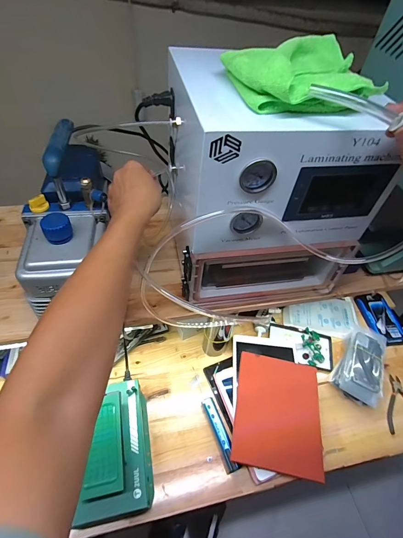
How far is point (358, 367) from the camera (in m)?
0.784
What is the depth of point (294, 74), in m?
0.336
